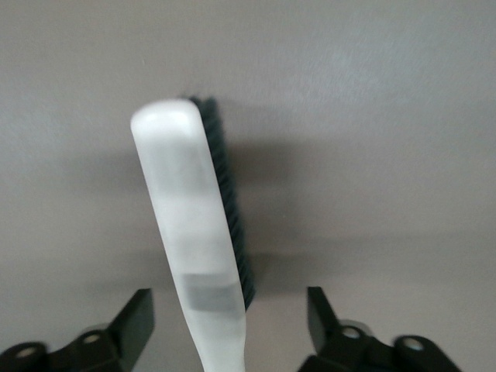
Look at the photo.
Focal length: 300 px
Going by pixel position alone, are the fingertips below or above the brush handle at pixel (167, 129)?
below
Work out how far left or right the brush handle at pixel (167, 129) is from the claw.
3.2 cm left
